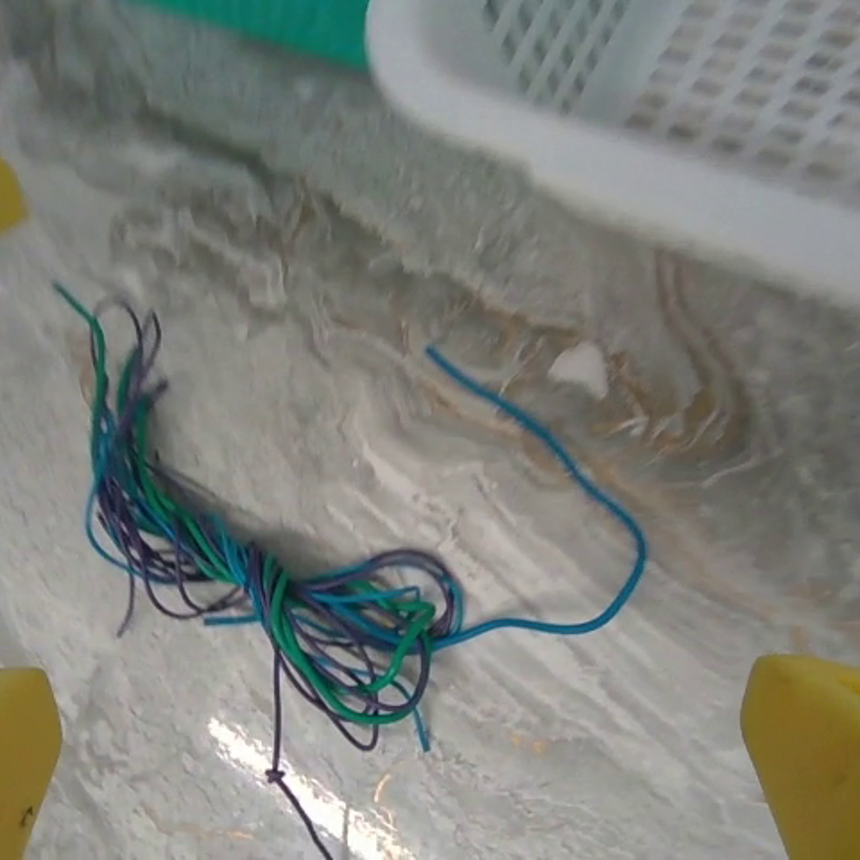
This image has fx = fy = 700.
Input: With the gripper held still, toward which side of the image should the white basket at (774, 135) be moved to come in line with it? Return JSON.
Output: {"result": "left"}
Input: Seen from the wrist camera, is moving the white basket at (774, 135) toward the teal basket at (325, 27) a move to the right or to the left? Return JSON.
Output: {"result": "left"}
